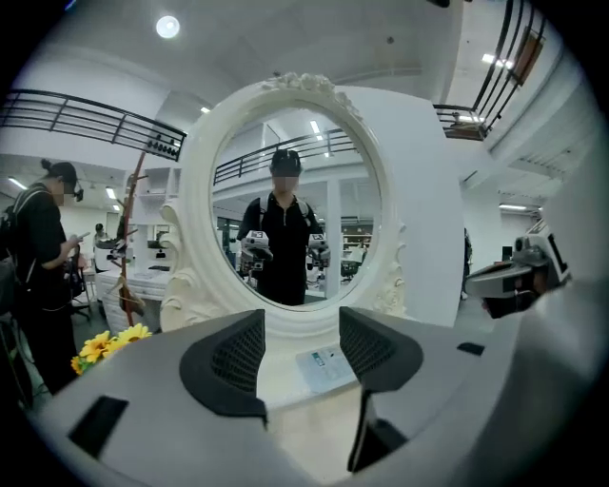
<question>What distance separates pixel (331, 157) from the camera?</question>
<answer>299.3cm.</answer>
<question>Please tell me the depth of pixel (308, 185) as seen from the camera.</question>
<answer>322.6cm.</answer>
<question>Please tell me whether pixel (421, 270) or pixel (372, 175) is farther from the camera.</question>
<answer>Pixel (421, 270).</answer>
